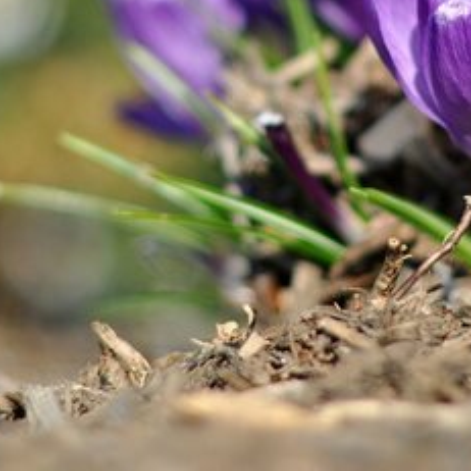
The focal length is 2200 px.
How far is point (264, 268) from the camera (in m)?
0.478
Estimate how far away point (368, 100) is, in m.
0.464
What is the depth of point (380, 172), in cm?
46.1
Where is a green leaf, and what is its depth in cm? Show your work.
Pixel: (213, 202)
Edges: (62, 141), (343, 251)
Apparent size = sqrt((343 - 62)^2 + (251 - 141)^2) = 302 px
True size: about 6.1 cm
Depth = focal length * true size / apparent size = 2200 * 6.1 / 302 = 44.4 cm
